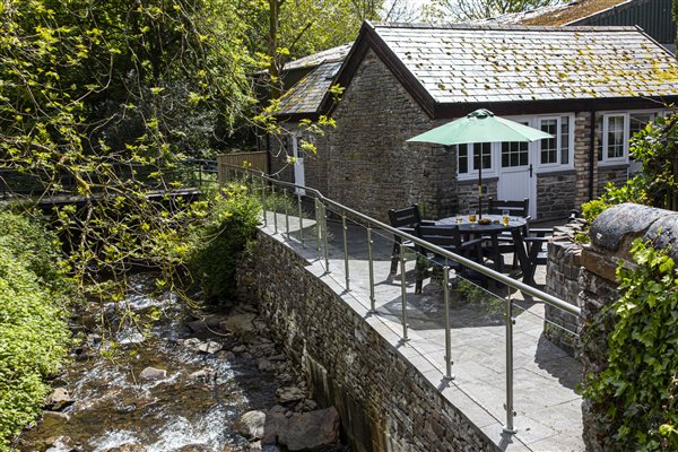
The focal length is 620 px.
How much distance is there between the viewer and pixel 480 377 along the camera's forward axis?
565 centimetres

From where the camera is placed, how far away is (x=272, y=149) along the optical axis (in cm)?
2352

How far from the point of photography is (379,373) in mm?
8070

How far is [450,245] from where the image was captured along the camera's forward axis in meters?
9.60

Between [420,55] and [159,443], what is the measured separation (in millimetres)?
9997

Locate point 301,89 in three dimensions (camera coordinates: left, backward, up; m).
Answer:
(1.35, -22.16, 4.86)

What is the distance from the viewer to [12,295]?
12.0 meters

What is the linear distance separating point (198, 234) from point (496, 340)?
11.6 m

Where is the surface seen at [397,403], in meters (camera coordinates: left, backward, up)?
(-0.70, -7.46, -2.14)

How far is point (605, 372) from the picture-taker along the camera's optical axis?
142 inches

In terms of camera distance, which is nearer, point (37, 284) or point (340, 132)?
point (37, 284)

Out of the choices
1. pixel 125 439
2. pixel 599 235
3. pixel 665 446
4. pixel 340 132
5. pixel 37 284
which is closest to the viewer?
pixel 665 446

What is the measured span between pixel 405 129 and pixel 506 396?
10303mm

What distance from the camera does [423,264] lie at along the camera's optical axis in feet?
21.8

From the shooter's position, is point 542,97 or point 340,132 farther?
point 340,132

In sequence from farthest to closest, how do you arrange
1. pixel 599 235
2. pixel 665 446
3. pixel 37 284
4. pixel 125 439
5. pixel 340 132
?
pixel 340 132
pixel 37 284
pixel 125 439
pixel 599 235
pixel 665 446

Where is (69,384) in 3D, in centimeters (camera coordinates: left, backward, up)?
(543, -1252, -320)

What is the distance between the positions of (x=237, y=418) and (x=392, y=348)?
15.8 feet

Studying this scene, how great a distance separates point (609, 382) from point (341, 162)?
14.7m

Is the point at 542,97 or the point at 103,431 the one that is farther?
the point at 542,97

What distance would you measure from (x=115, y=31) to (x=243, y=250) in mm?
11394

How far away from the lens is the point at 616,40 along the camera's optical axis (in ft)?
57.3

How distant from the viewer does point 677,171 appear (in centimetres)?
484
